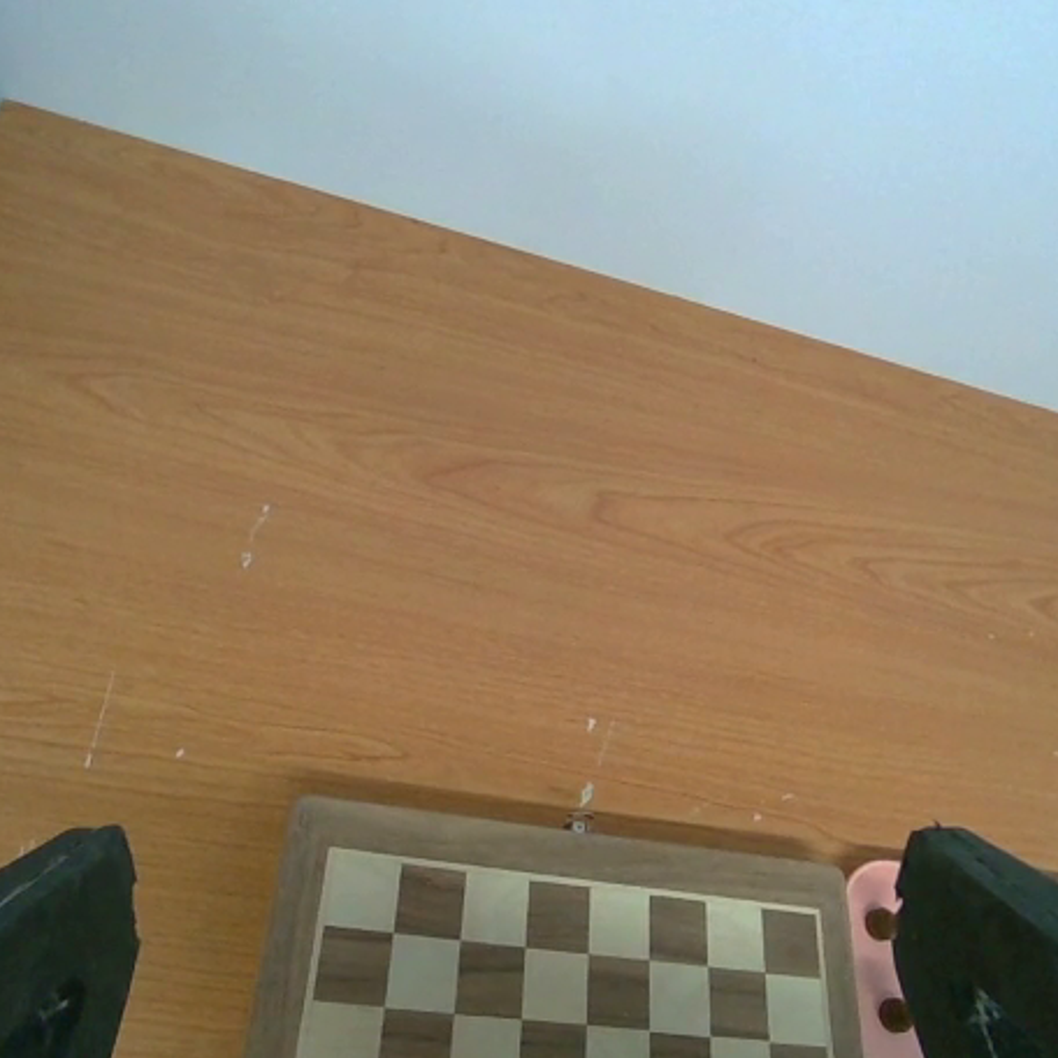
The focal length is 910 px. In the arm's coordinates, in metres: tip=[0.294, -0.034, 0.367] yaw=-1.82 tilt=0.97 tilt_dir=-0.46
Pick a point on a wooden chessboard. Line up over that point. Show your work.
Wooden chessboard: at (455, 964)
Where the gripper would land: (281, 1011)
Offset right in the picture ≈ 0.073 m
Offset up in the picture ≈ 0.021 m
Picture right, in the arm's axes = (cos(yaw), sin(yaw)) = (cos(-1.82), sin(-1.82)) = (-0.247, -0.969)
Picture up, in the arm's axes = (-sin(yaw), cos(yaw)) = (0.969, -0.247)
Move = offset right * picture right + offset up * picture up = 0.073 * (-0.247, -0.969) + 0.021 * (0.969, -0.247) = (0.002, -0.076) m
Target = tip + move = (0.294, -0.034) + (0.002, -0.076) = (0.296, -0.110) m
Length of the move = sqrt(0.002^2 + (-0.076)^2) = 0.076 m
Lined up before moving (within 0.02 m)? 0.076 >= 0.02, so no
